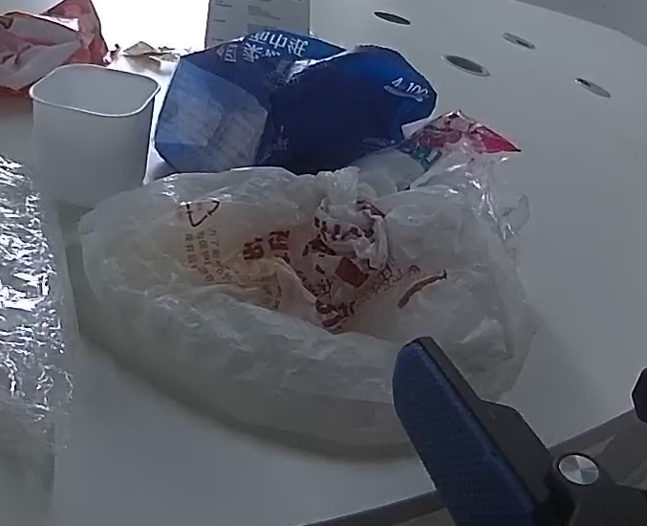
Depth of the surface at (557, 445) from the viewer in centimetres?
25.0 cm
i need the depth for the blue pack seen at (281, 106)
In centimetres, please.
29.4 cm
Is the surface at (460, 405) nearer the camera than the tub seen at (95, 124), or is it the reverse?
the surface at (460, 405)
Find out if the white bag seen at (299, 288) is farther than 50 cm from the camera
no
